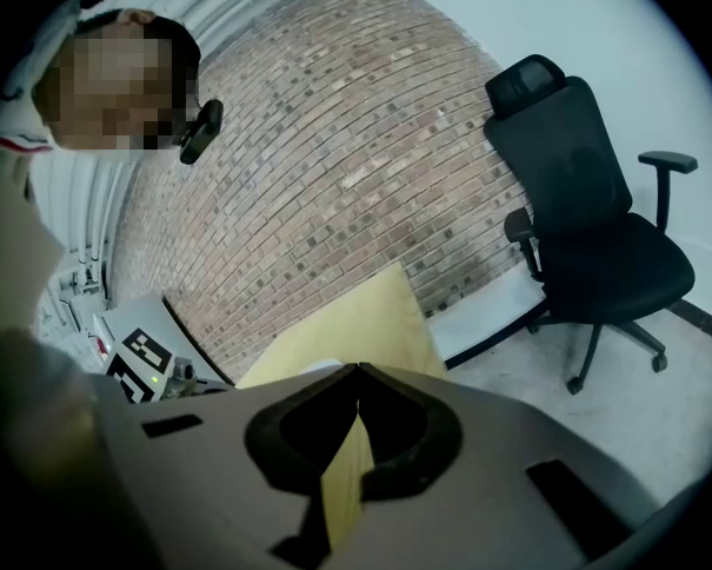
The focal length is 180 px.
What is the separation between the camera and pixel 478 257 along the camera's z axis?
2.350ft

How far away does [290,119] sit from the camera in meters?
0.587

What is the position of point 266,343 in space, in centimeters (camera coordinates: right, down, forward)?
(-56.4, 37.4, 103.6)

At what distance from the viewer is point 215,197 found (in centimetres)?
74.5

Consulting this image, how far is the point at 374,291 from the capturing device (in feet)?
1.524

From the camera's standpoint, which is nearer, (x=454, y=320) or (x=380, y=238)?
(x=380, y=238)

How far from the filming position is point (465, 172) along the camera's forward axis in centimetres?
59.7

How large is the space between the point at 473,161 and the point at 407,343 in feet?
2.701

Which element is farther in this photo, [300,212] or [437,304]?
[437,304]

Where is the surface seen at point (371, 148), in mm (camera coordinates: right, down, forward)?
(63, -560, 615)

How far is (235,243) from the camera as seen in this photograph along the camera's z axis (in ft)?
2.708

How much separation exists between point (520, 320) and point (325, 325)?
97.0cm

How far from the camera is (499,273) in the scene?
72.6 cm

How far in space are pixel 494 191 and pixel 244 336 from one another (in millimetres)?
1609

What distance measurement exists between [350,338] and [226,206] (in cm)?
94.6

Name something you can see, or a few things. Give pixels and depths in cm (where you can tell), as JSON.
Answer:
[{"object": "curved brick wall", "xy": [331, 157], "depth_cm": 64.2}, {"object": "black office chair", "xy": [590, 214]}]

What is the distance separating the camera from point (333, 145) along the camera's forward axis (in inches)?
24.51
